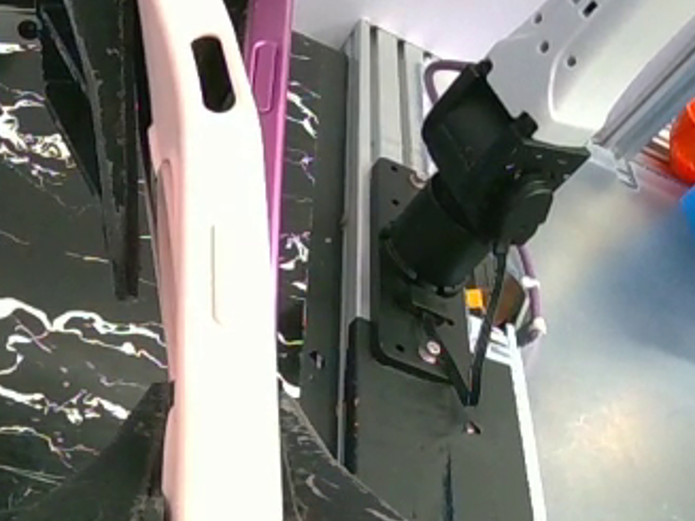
**Question:** Tell me how far into the scene point column 154, row 66 sits, measured from the camera. [m]
**Answer:** Roughly 0.137 m.

**Question:** Is it point column 453, row 485 or point column 175, row 447 that's farther from the camera?
**Answer:** Point column 453, row 485.

**Question:** Note to self: check how much farther point column 479, row 26 is from the camera than point column 392, row 383. [m]
**Answer:** Roughly 0.326 m.

**Question:** Farther one, point column 77, row 20 or point column 198, row 43?
**Answer:** Point column 77, row 20.

**Question:** Please estimate how far point column 453, row 485 lies from point column 154, row 66. [m]
**Answer:** Roughly 0.390 m.

